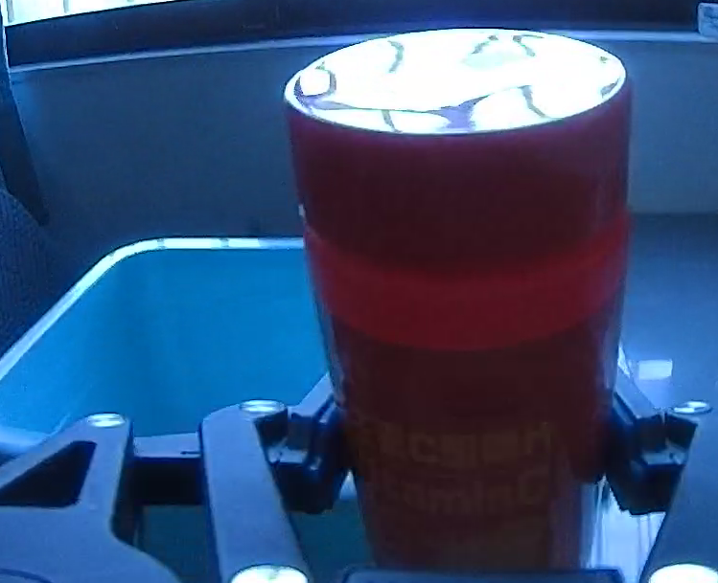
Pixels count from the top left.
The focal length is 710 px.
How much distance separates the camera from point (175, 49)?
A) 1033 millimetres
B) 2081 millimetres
A) 1033 millimetres
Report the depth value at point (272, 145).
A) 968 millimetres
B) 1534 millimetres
A) 968 millimetres
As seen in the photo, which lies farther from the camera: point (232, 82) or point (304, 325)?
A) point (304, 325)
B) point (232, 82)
B) point (232, 82)
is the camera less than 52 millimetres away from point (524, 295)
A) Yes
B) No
B) No
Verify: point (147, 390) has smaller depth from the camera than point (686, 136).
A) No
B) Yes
B) Yes
